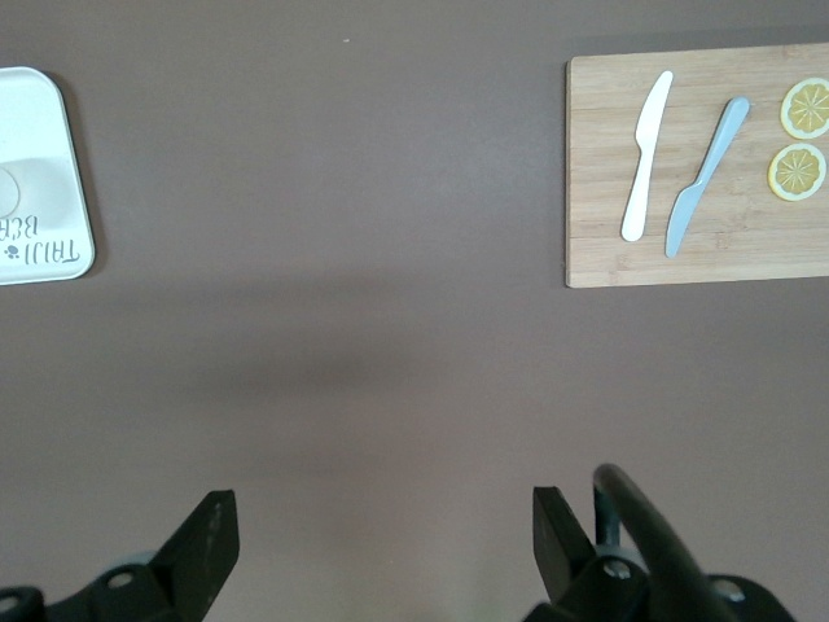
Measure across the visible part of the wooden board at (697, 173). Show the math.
Actual size ≈ 23.6 cm
Edges: (692, 51), (702, 280)
Size in the image = √((702 − 692)² + (280 − 51)²) = 229 px
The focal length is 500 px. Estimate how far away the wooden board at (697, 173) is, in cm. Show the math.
Distance from the camera = focal length × actual size / size in the image = 500 × 23.6 / 229 = 51.5 cm
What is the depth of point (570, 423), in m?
0.593
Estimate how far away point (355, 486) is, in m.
0.610
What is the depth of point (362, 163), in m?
0.539
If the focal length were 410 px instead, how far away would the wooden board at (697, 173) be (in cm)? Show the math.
Distance from the camera = focal length × actual size / size in the image = 410 × 23.6 / 229 = 42.3 cm
